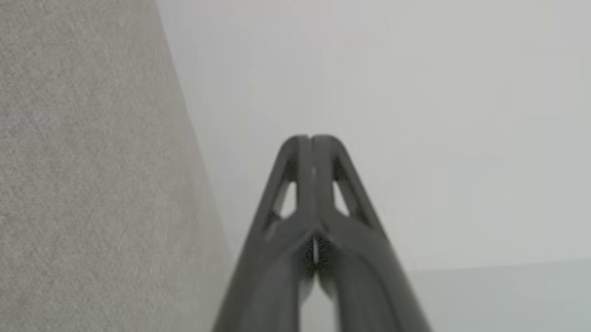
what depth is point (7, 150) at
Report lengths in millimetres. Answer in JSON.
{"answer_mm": 218}
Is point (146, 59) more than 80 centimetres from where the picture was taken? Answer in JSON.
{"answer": false}
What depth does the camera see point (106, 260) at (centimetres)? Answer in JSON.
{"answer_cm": 30}
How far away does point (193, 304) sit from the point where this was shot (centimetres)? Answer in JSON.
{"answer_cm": 43}
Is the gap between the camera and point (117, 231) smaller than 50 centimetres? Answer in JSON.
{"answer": true}
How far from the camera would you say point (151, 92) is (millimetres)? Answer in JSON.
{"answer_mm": 366}
